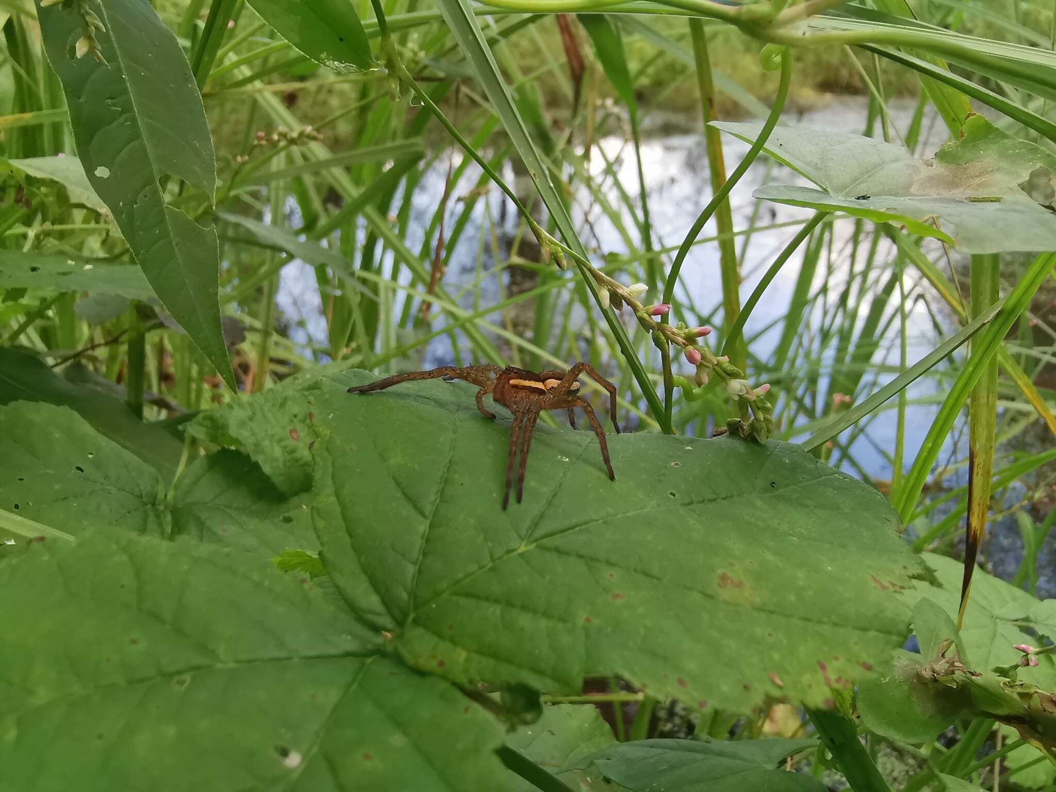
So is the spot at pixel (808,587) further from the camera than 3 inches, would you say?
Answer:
yes
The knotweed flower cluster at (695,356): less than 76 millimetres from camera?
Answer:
no
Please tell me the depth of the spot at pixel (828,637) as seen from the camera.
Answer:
Approximately 9.7 centimetres.
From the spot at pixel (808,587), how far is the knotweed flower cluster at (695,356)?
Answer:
Straight line: 3.5 centimetres.
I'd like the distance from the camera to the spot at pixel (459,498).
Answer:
Its depth is about 10.9 centimetres.
